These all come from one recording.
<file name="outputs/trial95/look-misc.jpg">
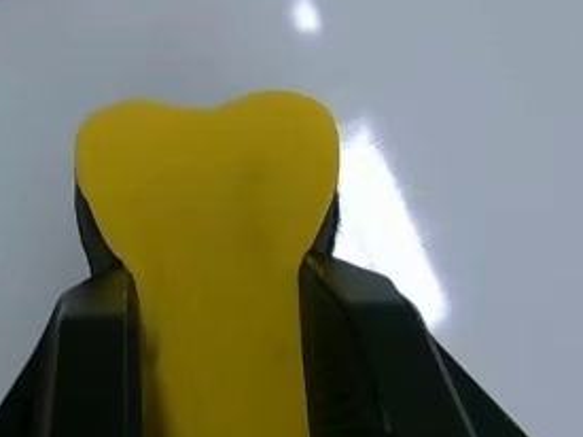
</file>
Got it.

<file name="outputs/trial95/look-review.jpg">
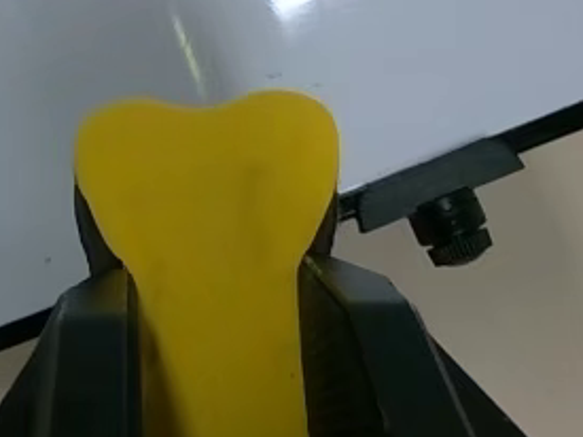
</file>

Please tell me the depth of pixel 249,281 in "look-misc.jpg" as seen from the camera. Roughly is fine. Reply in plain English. I'd estimate 10cm.
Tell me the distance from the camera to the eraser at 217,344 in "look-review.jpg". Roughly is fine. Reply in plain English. It's roughly 9cm from the lens.
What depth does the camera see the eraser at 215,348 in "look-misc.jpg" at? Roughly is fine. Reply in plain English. The depth is 9cm.
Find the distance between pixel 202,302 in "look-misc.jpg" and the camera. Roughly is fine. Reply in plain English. 10cm from the camera.
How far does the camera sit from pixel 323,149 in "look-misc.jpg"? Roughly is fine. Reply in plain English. It's about 11cm away.
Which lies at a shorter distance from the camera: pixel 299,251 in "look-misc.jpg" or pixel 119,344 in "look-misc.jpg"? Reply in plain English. The nearer one is pixel 119,344 in "look-misc.jpg".
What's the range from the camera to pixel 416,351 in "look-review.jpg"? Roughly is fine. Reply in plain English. It's 8cm away.
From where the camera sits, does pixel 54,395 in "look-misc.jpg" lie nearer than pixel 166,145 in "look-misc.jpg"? Yes.
